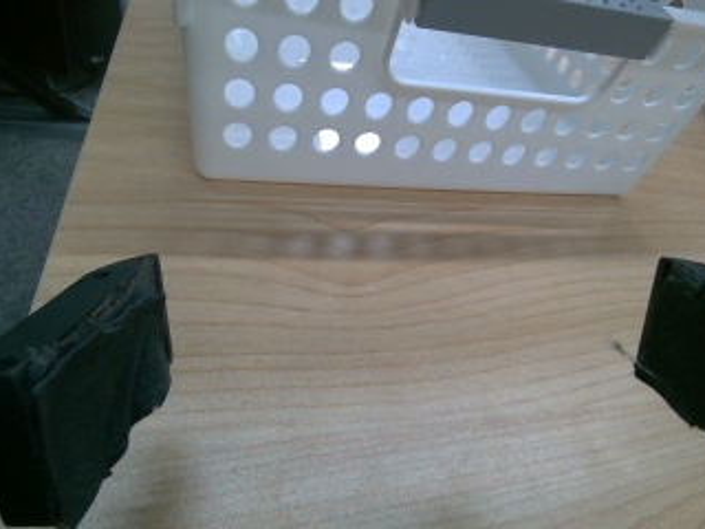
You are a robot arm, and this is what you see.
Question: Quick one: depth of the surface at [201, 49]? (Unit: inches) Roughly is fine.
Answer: 5

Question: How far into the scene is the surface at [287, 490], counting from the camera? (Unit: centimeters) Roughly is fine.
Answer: 11

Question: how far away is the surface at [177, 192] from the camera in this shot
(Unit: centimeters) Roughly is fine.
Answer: 17

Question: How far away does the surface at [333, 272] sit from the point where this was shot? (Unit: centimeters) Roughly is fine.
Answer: 16

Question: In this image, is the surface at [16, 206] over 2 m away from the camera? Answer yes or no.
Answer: No

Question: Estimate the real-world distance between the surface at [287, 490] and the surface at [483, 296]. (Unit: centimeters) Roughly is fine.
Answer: 9

